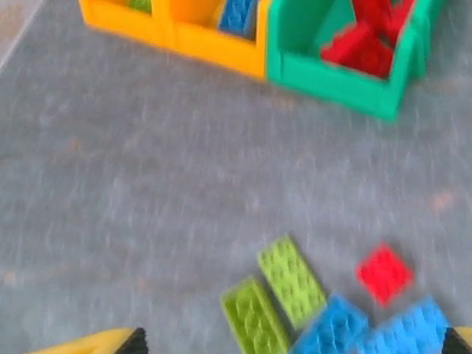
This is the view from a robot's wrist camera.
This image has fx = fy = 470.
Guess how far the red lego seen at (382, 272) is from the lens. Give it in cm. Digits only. 34.5
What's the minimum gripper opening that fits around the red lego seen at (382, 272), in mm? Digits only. 32
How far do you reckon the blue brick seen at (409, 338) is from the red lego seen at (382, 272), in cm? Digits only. 4.9
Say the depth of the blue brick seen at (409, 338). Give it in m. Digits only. 0.325
